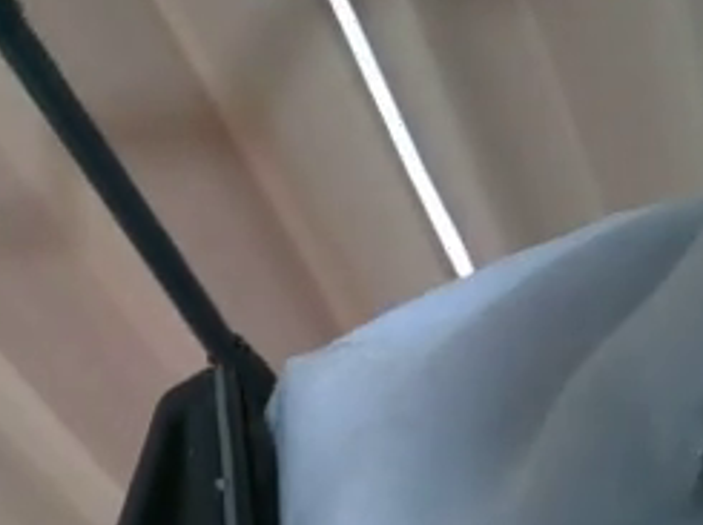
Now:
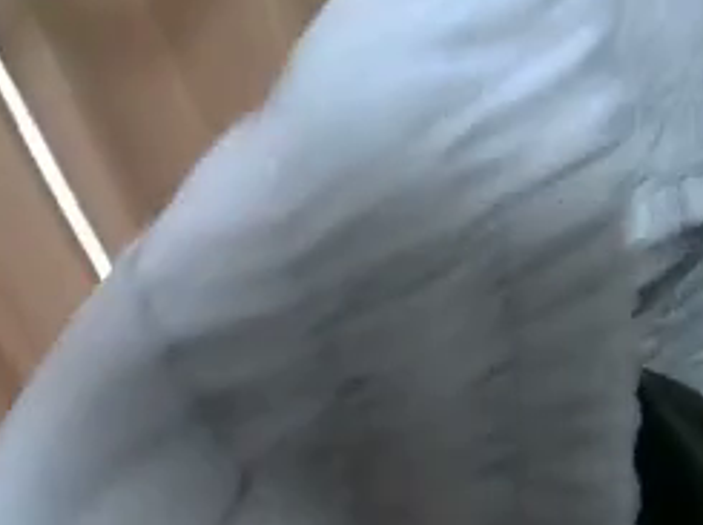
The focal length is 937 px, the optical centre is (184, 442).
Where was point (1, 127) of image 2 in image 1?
[344, 71]
